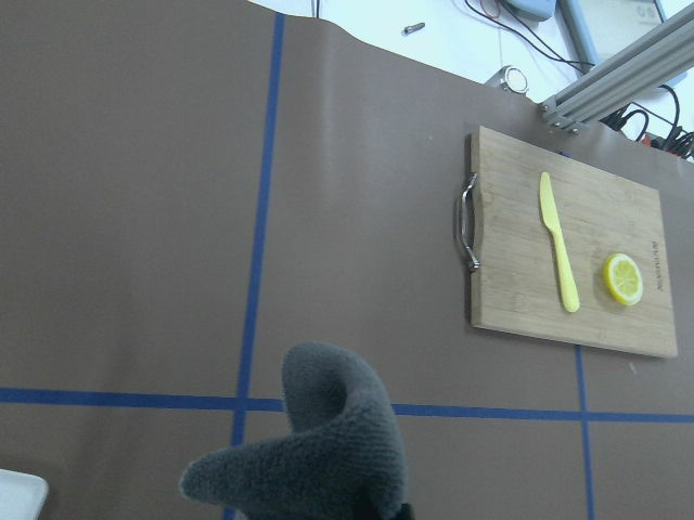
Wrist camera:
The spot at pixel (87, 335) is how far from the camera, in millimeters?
~378 millimeters
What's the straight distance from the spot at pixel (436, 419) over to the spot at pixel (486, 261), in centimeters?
~17.6 centimeters
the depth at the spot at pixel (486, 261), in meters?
~0.547 meters
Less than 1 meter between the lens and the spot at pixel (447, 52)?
Yes
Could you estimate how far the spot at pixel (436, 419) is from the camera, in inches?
~19.3 inches
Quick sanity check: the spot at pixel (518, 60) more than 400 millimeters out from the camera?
Yes
